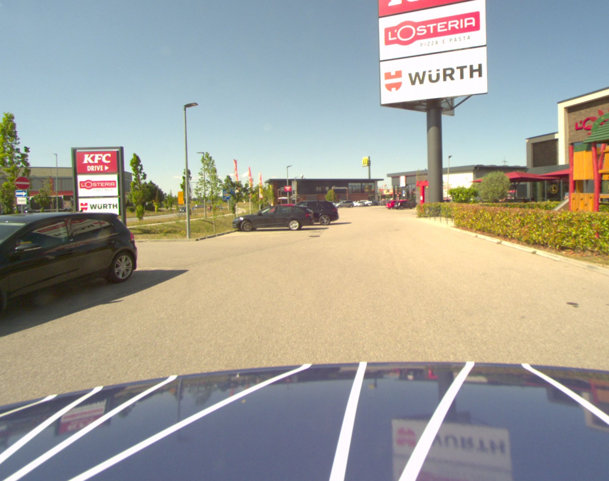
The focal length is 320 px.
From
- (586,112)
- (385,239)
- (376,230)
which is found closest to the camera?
(385,239)

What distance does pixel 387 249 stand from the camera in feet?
34.6

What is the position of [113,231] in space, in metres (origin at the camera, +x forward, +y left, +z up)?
(7.52, 3.84, 0.24)

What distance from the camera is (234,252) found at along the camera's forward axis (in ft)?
38.9

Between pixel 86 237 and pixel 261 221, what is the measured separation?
11.8 metres

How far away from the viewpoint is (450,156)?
101 feet

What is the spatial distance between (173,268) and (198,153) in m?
28.7

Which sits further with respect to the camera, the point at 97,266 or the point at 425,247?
the point at 425,247

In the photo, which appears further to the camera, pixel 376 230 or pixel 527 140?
pixel 527 140

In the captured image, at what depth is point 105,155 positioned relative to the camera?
56.8 ft

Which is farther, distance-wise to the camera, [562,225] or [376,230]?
[376,230]

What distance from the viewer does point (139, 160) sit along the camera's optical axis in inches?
1250

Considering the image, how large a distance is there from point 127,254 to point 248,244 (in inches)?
242

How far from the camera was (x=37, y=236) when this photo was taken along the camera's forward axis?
19.5ft

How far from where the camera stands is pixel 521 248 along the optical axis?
8454mm

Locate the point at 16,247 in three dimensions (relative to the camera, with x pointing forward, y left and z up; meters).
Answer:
(5.57, 4.09, -0.05)

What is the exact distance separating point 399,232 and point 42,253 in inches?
508

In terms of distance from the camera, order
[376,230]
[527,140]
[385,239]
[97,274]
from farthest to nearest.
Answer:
[527,140] → [376,230] → [385,239] → [97,274]

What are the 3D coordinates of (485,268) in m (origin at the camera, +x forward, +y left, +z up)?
(6.82, -4.22, -0.68)

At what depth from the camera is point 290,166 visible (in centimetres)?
3578

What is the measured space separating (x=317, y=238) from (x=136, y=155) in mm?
23925

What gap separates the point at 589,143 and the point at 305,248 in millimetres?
10241

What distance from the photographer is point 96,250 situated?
6849 mm
